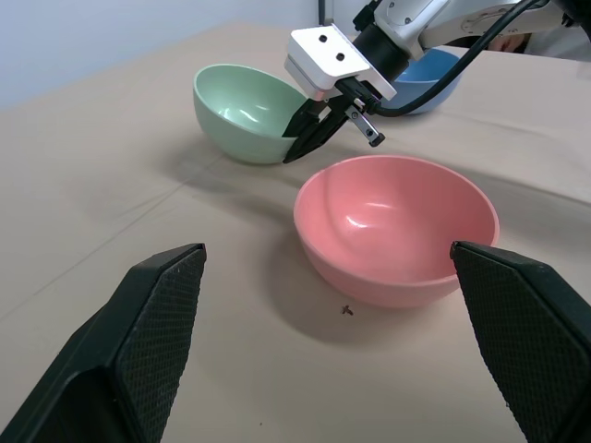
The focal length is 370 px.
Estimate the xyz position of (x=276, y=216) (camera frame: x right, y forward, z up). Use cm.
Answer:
(-1.7, 32.9, 0.6)

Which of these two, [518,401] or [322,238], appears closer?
[518,401]

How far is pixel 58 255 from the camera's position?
0.311 metres

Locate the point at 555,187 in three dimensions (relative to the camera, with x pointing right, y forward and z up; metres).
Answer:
(0.255, 0.353, 0.034)

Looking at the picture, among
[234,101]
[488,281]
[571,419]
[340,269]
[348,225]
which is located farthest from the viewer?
[234,101]

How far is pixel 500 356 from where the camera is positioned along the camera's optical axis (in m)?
0.078

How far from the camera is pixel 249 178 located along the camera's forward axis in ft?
1.236

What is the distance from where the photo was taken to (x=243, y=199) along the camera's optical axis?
0.351 metres

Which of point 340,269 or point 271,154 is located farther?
point 271,154

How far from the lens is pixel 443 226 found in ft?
0.941

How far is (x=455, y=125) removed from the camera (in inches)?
17.69

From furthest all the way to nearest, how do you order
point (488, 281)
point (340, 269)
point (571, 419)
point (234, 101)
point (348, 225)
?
1. point (234, 101)
2. point (348, 225)
3. point (340, 269)
4. point (488, 281)
5. point (571, 419)

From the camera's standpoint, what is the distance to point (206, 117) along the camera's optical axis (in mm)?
345

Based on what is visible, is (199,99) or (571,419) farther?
(199,99)

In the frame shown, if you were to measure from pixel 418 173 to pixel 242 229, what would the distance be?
0.156 metres

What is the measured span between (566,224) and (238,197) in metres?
0.296

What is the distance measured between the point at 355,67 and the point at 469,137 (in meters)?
0.227

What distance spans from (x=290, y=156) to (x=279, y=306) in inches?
6.32

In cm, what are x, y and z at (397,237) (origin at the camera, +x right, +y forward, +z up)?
(8.3, 29.6, -1.2)

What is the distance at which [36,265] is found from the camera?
0.303m

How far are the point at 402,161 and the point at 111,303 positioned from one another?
26.9 cm

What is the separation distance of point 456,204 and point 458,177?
0.81 inches

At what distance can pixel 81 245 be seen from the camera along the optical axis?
31.8 cm
